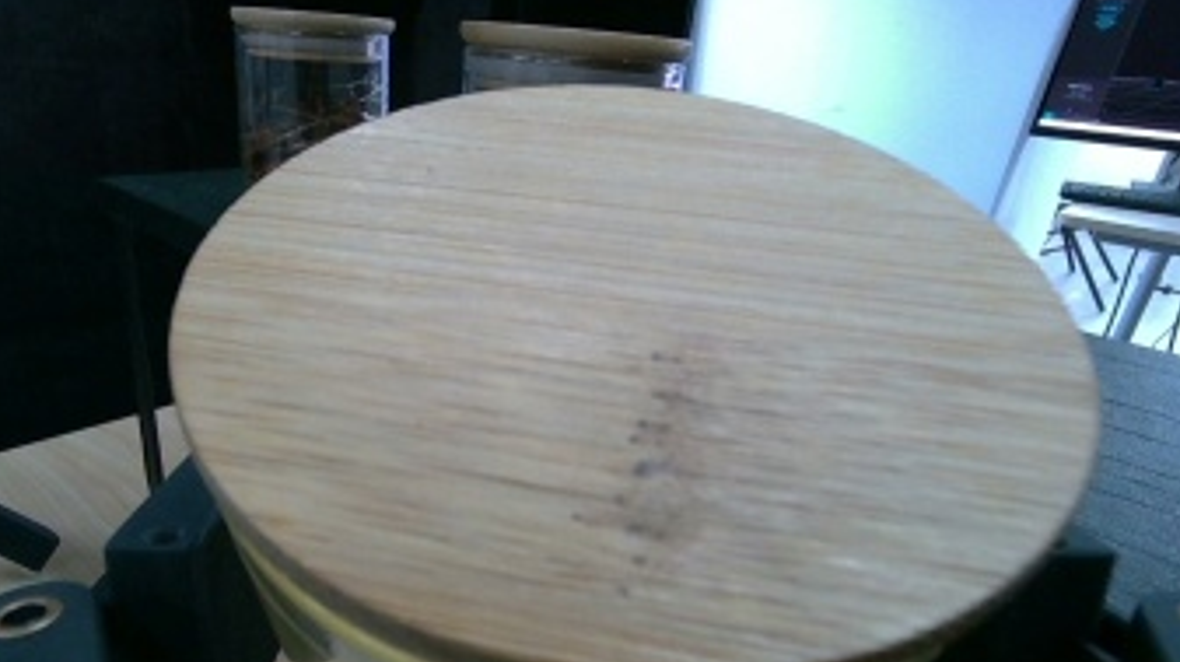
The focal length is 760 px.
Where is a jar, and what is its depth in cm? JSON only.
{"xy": [309, 54], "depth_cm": 30.2}
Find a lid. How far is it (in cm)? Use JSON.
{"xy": [488, 33], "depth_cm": 20.3}
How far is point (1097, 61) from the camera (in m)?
1.391
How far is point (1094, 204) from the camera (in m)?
1.322
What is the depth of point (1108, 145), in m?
1.428
